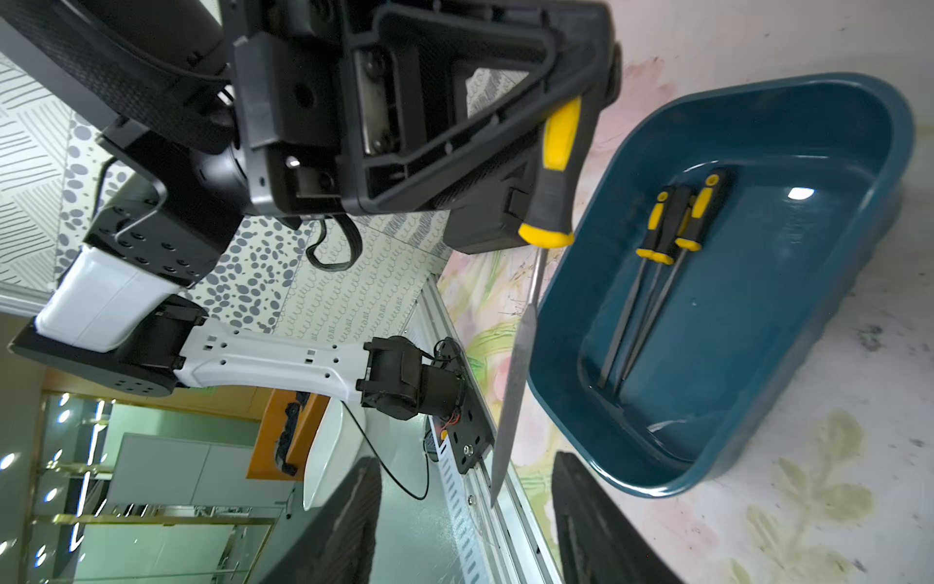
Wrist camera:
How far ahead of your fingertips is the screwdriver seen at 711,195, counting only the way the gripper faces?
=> about 19.1 cm
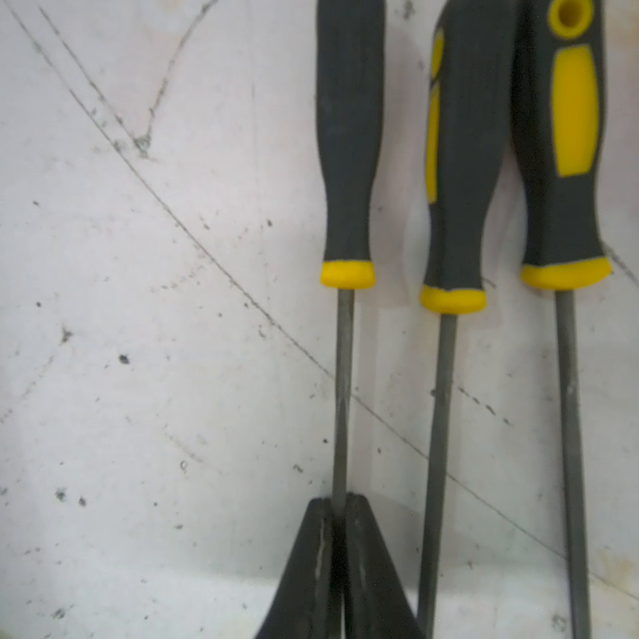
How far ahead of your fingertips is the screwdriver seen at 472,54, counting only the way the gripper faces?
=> about 2.2 cm
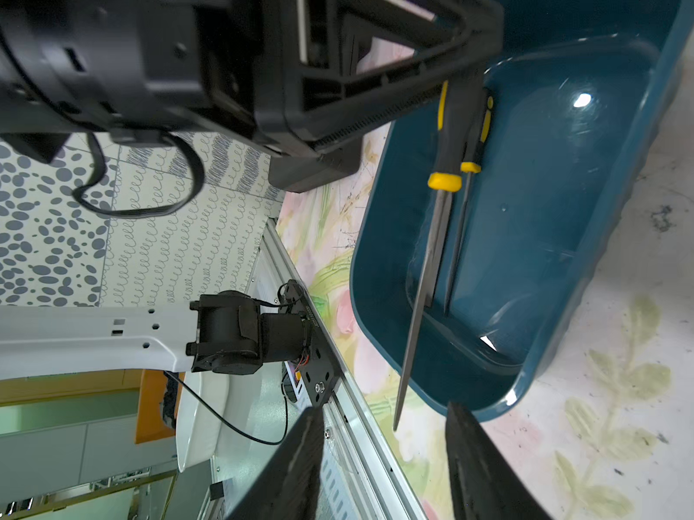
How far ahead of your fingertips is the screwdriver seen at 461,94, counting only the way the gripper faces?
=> about 6.9 cm
